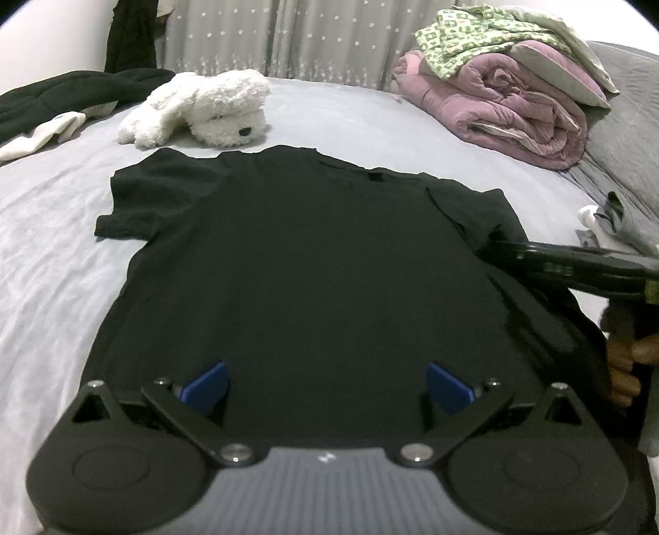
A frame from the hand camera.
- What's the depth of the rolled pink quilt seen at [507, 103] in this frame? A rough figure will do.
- About 65 centimetres
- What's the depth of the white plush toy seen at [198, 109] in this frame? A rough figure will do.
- About 36 centimetres
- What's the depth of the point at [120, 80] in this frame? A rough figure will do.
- About 54 centimetres
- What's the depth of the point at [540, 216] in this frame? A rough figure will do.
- About 42 centimetres
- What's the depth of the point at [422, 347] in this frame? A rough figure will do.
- About 19 centimetres
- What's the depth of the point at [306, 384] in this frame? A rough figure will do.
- About 16 centimetres
